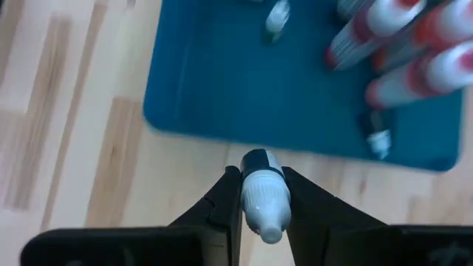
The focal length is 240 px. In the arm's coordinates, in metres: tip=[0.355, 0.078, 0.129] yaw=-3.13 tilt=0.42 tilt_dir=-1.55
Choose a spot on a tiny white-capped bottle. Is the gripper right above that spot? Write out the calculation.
Tiny white-capped bottle: at (264, 191)
Going straight down, the gripper lands at: (260, 174)
Error right in the picture ≈ -0.001 m
Error up in the picture ≈ -0.003 m
Picture right, in the arm's axes = (cos(yaw), sin(yaw)) = (cos(-3.13), sin(-3.13)) = (-1.000, -0.012)
Picture up, in the arm's axes = (-sin(yaw), cos(yaw)) = (0.012, -1.000)
Move = error right × picture right + error up × picture up = -0.001 × (-1.000, -0.012) + (-0.003) × (0.012, -1.000) = (0.001, 0.003) m
Target = tip + move = (0.355, 0.078) + (0.001, 0.003) = (0.356, 0.081) m
Length of the move = √(0.001² + 0.003²) = 0.003 m
Lined up (within 0.02 m)? 0.003 < 0.02, so yes
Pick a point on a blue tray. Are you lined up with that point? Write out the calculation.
Blue tray: at (237, 91)
Going straight down, the gripper lands at: (260, 174)
Error right in the picture ≈ -0.010 m
Error up in the picture ≈ 0.073 m
Picture right, in the arm's axes = (cos(yaw), sin(yaw)) = (cos(-3.13), sin(-3.13)) = (-1.000, -0.012)
Picture up, in the arm's axes = (-sin(yaw), cos(yaw)) = (0.012, -1.000)
Move = error right × picture right + error up × picture up = -0.010 × (-1.000, -0.012) + 0.073 × (0.012, -1.000) = (0.011, -0.073) m
Target = tip + move = (0.355, 0.078) + (0.011, -0.073) = (0.366, 0.005) m
Length of the move = √(0.011² + (-0.073)²) = 0.074 m
Lined up (within 0.02 m)? 0.074 ≥ 0.02, so no
